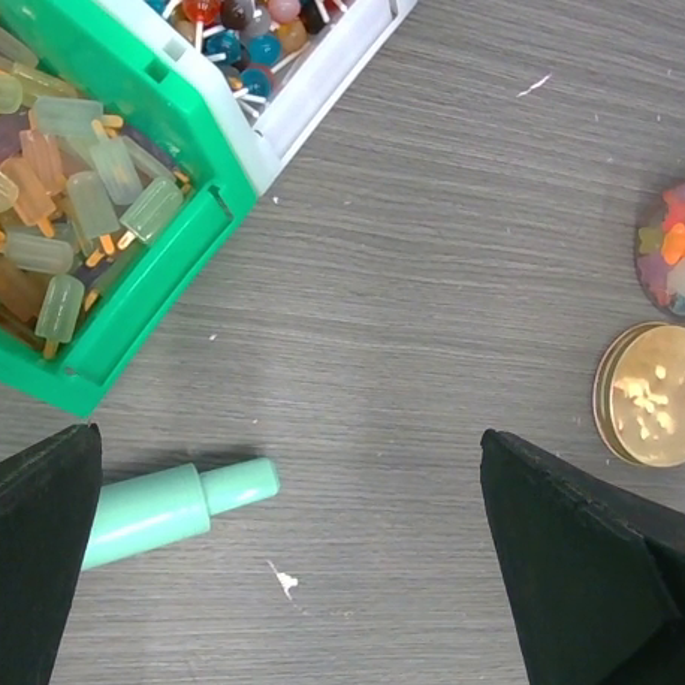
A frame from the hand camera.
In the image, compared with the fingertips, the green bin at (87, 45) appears higher.
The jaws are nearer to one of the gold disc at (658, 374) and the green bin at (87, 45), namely the green bin.
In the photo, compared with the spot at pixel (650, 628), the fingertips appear higher.
